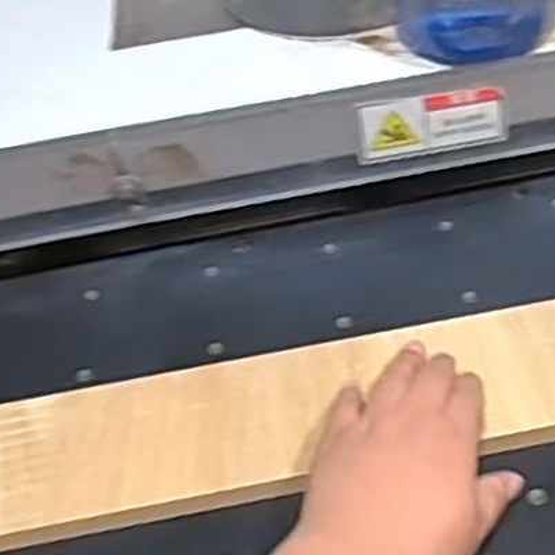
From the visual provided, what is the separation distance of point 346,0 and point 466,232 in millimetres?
187

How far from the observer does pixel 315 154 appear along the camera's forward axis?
60.9 centimetres

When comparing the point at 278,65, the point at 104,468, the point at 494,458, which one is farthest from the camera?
the point at 278,65

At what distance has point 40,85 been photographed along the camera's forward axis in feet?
2.132

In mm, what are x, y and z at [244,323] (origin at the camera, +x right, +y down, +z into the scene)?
(-20, 29, 610)

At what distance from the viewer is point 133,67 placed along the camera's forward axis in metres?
0.644

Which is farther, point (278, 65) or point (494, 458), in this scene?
point (278, 65)

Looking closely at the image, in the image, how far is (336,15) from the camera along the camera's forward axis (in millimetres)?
646

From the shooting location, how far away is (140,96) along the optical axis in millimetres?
617

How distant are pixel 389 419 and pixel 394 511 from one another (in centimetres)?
5.6

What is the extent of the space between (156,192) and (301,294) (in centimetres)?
11.5

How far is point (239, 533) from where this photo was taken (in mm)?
500

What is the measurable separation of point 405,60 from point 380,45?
0.025 metres

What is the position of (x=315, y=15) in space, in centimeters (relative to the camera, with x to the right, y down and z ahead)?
(2.7, -18.3, 65.2)

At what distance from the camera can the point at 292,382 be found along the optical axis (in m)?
0.546

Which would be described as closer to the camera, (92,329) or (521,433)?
(521,433)

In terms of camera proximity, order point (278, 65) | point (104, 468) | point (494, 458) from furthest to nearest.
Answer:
point (278, 65) > point (104, 468) > point (494, 458)

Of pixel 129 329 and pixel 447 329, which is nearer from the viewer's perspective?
pixel 447 329

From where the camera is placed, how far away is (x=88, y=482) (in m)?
0.532

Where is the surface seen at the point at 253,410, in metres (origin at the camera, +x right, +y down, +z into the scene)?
(-0.013, 0.074, 0.538)

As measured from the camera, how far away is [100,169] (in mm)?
611

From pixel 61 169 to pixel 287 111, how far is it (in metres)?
0.146

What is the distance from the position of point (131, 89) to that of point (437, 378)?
11.44 inches
